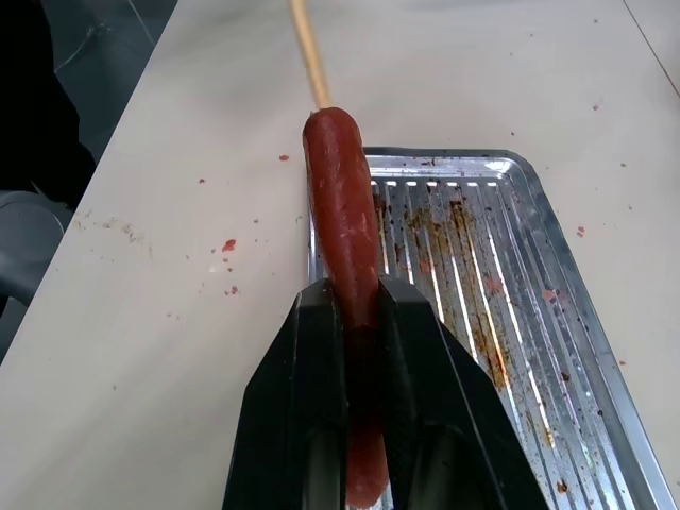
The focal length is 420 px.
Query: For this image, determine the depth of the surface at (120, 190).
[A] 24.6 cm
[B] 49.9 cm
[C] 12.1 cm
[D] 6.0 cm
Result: [A]
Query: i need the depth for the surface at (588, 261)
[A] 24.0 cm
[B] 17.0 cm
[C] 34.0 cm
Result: [A]
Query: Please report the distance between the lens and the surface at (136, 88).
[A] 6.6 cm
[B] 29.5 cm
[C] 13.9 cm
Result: [B]
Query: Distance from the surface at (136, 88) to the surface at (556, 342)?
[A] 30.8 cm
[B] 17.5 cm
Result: [A]
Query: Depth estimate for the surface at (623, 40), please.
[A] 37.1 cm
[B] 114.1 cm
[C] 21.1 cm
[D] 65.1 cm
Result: [A]
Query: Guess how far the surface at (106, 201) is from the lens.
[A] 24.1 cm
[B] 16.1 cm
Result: [A]
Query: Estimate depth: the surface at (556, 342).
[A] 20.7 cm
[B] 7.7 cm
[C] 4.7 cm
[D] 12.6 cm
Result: [A]
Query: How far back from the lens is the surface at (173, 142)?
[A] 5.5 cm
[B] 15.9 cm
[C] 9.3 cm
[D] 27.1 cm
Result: [D]
